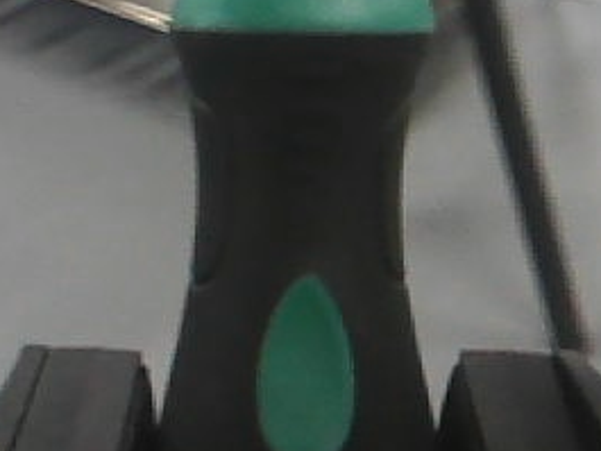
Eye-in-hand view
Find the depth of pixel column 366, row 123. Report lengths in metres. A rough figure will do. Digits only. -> 0.1
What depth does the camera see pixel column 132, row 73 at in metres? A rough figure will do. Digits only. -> 2.3
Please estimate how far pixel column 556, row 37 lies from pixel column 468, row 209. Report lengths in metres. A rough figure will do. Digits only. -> 0.6
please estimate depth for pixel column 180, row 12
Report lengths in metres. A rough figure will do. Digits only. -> 0.1
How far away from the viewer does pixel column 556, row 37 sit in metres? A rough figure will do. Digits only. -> 2.3
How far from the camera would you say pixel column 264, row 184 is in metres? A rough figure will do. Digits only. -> 0.1
